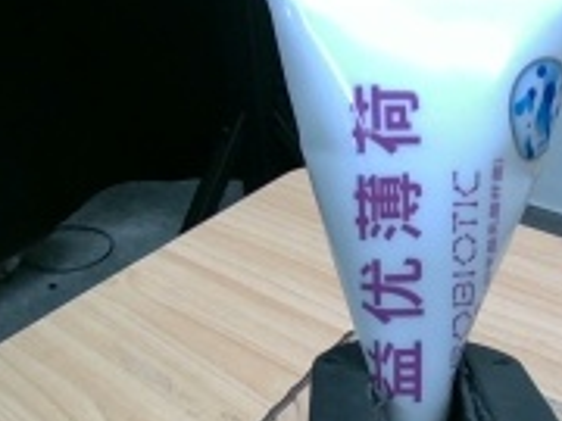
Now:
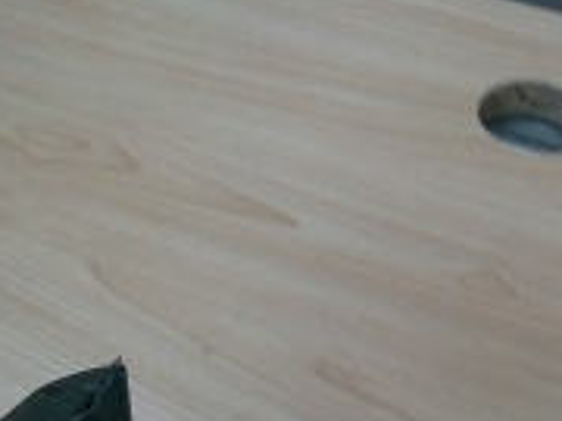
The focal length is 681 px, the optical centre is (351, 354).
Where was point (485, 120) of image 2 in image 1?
out of view
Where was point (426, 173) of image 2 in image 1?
out of view
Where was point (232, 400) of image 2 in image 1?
out of view
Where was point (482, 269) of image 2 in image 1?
out of view
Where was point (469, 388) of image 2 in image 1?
out of view
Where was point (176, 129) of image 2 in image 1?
out of view
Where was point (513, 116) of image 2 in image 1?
out of view
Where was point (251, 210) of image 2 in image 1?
out of view
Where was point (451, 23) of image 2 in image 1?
out of view
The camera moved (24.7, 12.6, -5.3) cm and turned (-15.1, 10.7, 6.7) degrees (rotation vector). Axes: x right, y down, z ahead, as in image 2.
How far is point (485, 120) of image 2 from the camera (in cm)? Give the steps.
Match in image 1: out of view, so can't triangulate
Depth by eye: about 30.1 cm
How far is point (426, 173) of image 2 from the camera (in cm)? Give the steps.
Match in image 1: out of view, so can't triangulate
Depth by eye: about 27.4 cm
